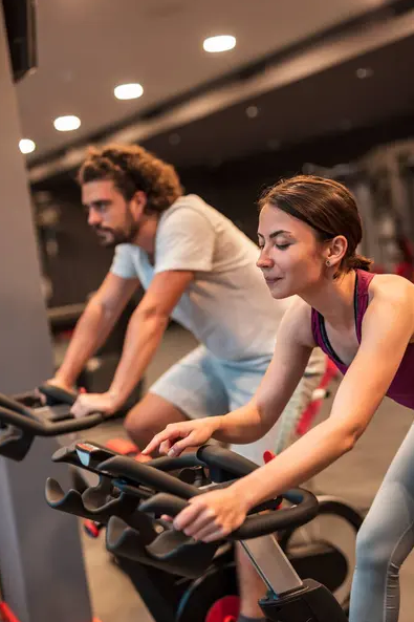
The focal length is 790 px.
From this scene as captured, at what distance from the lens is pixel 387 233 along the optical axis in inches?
414

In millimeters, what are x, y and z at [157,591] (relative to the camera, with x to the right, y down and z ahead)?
(-153, 870, 2443)

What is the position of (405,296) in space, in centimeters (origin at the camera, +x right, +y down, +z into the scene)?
(38, -3, 149)

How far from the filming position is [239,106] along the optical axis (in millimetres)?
8754

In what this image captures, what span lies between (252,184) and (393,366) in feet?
38.2

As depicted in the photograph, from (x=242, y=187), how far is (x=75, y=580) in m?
10.8

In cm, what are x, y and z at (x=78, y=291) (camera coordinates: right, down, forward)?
(-247, -38, 1504)

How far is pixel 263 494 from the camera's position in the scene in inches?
47.8

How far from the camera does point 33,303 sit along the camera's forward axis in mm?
2689

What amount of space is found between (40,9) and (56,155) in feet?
23.4

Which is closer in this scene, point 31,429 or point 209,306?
point 31,429

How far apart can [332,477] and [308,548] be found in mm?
1355

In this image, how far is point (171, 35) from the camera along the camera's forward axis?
5754 mm

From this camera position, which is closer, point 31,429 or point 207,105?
point 31,429

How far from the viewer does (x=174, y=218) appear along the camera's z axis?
2.37 metres

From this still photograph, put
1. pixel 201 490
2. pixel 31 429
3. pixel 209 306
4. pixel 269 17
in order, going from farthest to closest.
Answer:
pixel 269 17 > pixel 209 306 > pixel 31 429 > pixel 201 490

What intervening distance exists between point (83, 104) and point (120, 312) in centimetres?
563

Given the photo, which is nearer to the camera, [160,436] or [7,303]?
[160,436]

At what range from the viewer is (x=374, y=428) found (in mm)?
4221

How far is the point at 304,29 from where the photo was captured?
6.34 metres

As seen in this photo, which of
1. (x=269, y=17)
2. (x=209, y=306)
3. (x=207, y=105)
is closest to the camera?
(x=209, y=306)

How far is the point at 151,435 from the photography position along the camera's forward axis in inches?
101

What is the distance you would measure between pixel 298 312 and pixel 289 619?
0.64 m
